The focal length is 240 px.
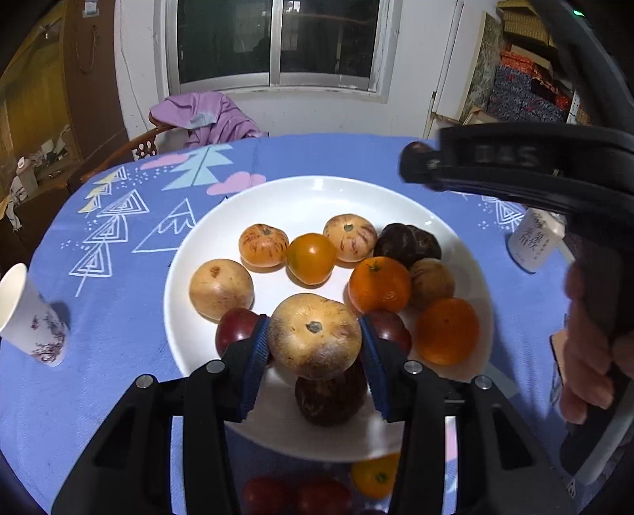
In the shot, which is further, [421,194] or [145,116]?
[145,116]

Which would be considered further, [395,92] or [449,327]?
[395,92]

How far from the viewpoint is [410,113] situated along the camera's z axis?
1.100 m

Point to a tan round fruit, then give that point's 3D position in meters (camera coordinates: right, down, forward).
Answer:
(314, 335), at (0.001, 0.031, 0.100)

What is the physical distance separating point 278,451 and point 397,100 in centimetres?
142.2

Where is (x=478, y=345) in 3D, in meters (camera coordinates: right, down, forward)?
(0.118, 0.060, 0.137)

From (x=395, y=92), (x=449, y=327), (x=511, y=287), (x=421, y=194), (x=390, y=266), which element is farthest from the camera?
(x=395, y=92)

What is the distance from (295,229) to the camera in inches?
9.22

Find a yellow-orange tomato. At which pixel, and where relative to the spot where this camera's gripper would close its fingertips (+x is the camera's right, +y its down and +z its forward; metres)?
[311,258], offset (-0.001, -0.037, 0.044)

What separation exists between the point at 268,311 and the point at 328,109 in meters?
1.187

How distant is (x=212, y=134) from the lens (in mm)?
751

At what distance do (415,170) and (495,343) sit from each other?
0.578ft

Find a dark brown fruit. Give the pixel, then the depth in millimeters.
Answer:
[328, 400], 113 millimeters

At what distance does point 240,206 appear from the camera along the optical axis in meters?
0.220

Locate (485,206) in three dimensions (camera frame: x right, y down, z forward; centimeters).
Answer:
(28.0, -8.8, 31.7)

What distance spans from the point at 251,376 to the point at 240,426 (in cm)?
5.1

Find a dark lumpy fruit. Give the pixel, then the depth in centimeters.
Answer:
(405, 244), 18.2 centimeters

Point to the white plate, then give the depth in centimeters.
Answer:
(277,206), 23.9 centimeters

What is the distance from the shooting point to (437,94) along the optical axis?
988 millimetres

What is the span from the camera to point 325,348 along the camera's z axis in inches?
3.78

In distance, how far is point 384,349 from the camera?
87 mm

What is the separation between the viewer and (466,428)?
5.0cm

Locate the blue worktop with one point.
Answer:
(99, 376)
